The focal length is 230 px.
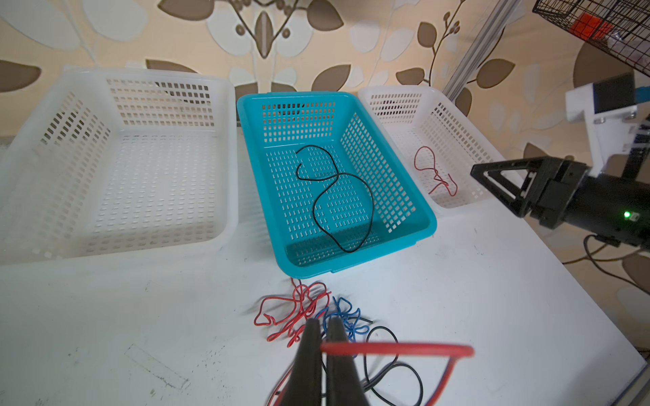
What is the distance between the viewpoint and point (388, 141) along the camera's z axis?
1.474 feet

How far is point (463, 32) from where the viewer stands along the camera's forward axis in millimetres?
605

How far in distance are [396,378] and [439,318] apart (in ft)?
0.40

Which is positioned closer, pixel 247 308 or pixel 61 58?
pixel 247 308

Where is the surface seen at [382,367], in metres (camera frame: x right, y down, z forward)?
(0.083, 0.225, 0.328)

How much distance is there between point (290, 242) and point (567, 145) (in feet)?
2.18

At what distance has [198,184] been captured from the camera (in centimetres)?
42.5

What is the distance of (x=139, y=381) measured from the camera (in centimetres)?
27.0

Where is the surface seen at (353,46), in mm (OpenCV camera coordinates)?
(67, -339, 527)

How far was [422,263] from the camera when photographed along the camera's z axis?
1.436 feet

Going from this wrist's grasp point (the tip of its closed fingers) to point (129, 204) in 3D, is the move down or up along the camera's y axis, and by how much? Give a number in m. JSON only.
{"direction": "up", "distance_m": 0.048}

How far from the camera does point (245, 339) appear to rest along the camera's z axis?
0.31 meters

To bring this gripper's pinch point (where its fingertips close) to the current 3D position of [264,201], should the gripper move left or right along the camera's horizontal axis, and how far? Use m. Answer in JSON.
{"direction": "left", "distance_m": 0.084}

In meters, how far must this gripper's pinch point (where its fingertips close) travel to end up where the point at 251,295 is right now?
0.29

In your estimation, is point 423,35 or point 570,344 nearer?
point 570,344

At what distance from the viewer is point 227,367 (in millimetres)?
294

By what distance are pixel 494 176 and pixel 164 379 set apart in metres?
0.49

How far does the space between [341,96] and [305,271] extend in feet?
1.24

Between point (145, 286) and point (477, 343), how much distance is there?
0.53m

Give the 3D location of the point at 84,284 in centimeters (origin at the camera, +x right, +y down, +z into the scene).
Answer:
(-32.9, 10.5, 31.0)

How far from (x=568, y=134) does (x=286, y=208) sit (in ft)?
2.17

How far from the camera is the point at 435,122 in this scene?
62.6 cm

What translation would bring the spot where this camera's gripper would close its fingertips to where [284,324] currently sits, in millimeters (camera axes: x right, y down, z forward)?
(-57, 114, 229)

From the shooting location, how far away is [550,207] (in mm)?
251

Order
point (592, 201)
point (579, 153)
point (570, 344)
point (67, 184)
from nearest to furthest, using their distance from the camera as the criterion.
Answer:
point (592, 201) → point (67, 184) → point (570, 344) → point (579, 153)

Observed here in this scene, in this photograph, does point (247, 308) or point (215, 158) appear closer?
point (247, 308)

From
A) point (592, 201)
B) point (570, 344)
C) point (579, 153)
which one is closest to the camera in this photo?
point (592, 201)
